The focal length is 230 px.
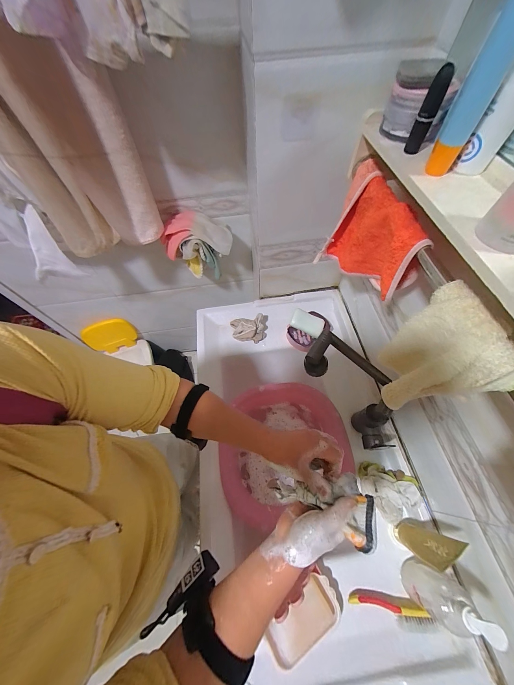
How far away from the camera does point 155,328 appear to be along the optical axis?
49.90 inches

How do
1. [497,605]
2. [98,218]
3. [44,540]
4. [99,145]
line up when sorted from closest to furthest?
[44,540]
[497,605]
[99,145]
[98,218]

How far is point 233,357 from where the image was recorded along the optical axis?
28.18 inches

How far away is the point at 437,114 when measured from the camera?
0.276m

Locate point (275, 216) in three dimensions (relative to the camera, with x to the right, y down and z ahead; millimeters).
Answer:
(47, -320, 583)

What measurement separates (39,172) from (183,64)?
33.9cm

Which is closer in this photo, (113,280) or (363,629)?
(363,629)

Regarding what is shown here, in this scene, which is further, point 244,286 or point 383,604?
point 244,286

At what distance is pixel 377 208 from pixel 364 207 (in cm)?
5.0

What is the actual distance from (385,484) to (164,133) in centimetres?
99.2

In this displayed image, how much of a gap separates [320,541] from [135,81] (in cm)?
82.5

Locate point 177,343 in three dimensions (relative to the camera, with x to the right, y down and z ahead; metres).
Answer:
(-0.499, 0.009, 1.443)

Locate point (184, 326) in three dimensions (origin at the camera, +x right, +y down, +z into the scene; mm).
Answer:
(-408, -90, 1289)

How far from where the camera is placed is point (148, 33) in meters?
0.318

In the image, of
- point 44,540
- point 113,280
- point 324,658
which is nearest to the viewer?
point 44,540

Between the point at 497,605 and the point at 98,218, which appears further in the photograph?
the point at 98,218

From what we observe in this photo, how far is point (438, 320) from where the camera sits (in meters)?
0.270

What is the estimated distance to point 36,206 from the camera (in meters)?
0.549

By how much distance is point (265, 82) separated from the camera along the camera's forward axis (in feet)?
1.063

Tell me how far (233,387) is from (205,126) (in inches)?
27.15

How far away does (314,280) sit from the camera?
0.710 metres

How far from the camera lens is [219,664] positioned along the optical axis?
251 millimetres

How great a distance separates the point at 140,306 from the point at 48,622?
1.075 m
